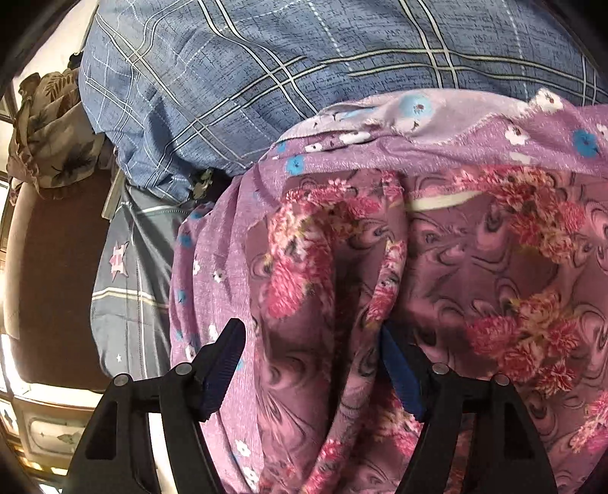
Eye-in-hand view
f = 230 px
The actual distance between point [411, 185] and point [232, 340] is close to fifteen centimetres.
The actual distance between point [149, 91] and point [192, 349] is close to thirty-seven centimetres.
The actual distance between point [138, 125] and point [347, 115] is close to thirty-six centimetres.
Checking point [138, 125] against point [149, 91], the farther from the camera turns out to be point [138, 125].
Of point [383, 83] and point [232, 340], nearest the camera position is point [232, 340].
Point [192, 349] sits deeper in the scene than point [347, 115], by ten centimetres.
